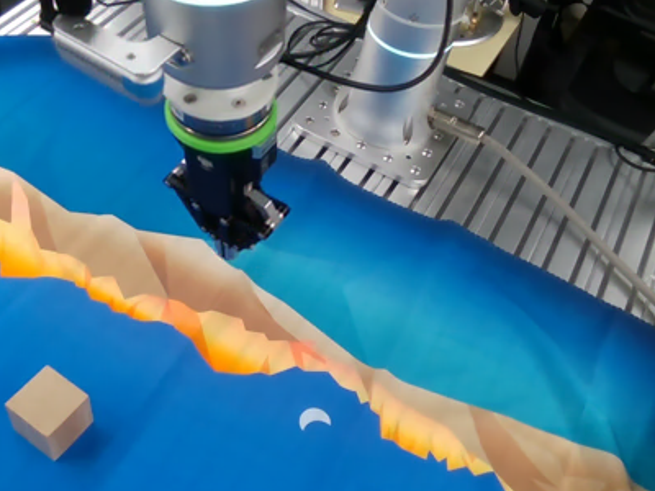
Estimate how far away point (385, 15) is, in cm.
99.9
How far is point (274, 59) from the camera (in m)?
0.523
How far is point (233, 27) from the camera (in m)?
0.479
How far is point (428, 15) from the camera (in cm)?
96.9
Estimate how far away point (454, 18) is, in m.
0.987
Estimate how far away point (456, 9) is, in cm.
97.3
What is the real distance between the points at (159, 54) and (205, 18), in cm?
6.0
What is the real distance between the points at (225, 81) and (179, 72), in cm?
3.2
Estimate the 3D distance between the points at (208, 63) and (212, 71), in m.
0.008
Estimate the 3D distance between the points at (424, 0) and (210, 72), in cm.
54.6
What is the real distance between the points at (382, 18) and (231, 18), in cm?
58.5
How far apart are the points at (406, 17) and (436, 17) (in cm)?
3.8
